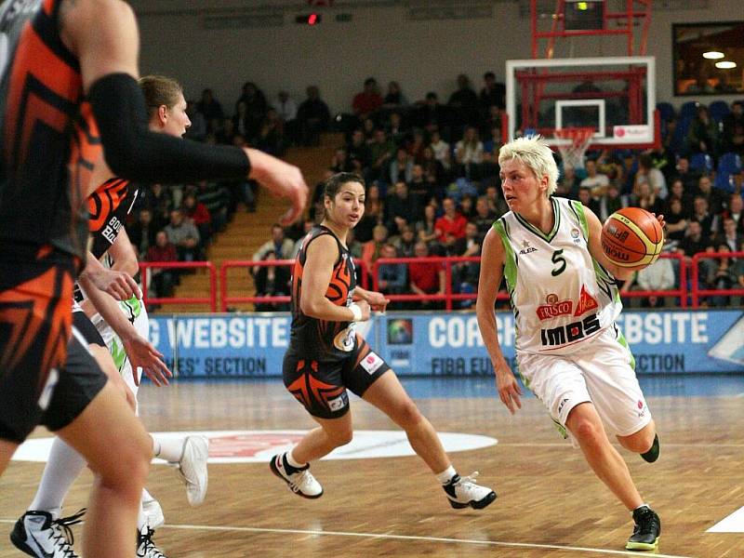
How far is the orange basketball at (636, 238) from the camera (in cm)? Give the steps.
Edges: (601, 238), (664, 238)
True size ≈ 30.3 cm
Size in pixels = 664 − 601 = 63 px
Focal length ≈ 1180 px
Depth = focal length × true size / size in pixels = 1180 × 30.3 / 63 = 567.5 cm
